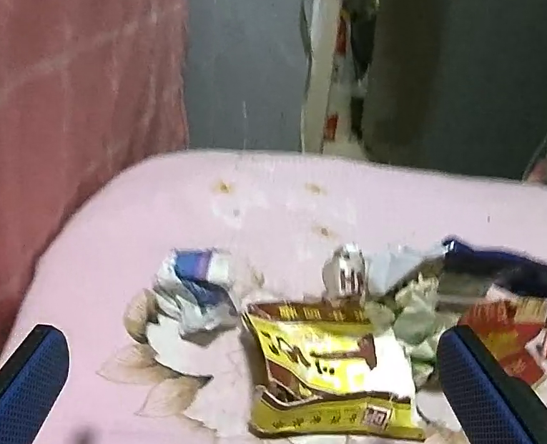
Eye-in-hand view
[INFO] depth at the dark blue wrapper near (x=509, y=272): 0.182 m
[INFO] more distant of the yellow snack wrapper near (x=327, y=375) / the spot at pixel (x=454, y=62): The spot at pixel (x=454, y=62)
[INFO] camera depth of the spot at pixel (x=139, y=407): 0.154 m
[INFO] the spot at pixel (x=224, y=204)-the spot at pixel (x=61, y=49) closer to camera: The spot at pixel (x=61, y=49)
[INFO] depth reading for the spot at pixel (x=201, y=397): 0.161 m
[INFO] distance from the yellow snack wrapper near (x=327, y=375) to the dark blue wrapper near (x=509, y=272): 0.100 m
